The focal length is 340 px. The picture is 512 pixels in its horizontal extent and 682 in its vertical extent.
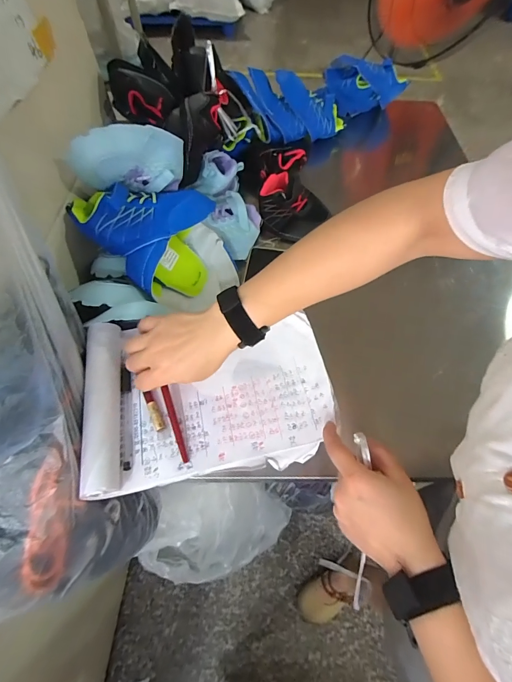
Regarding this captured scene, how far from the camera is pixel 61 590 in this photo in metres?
0.35

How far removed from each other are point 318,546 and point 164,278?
977 mm

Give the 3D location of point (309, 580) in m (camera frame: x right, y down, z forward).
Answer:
(0.159, 0.680, 1.061)

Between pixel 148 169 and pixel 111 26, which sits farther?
pixel 111 26

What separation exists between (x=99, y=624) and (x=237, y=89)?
4.069 feet

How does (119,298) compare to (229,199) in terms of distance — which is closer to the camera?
(119,298)

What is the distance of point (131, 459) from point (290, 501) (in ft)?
1.40

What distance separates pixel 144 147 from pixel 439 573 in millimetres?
591

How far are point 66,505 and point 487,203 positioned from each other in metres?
0.42

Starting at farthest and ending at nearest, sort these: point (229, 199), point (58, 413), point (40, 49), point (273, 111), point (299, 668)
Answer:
point (299, 668) > point (273, 111) > point (229, 199) > point (40, 49) > point (58, 413)

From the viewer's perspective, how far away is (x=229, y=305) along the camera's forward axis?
0.33 m

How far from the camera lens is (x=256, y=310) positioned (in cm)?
32.4

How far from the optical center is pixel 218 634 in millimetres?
1015

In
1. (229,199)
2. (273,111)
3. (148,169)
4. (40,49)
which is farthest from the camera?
(273,111)

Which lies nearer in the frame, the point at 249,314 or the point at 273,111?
the point at 249,314

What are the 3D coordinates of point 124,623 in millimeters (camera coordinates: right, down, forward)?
(-354, 755, 1029)

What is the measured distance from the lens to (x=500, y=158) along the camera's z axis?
0.708 ft

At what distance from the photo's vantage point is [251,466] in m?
0.38

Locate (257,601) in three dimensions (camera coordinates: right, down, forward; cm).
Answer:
(0.7, 72.2, 104.6)

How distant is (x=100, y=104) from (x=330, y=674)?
4.699 feet

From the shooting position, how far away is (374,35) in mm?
926

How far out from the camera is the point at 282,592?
105.5 cm

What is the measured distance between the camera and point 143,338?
0.38 metres
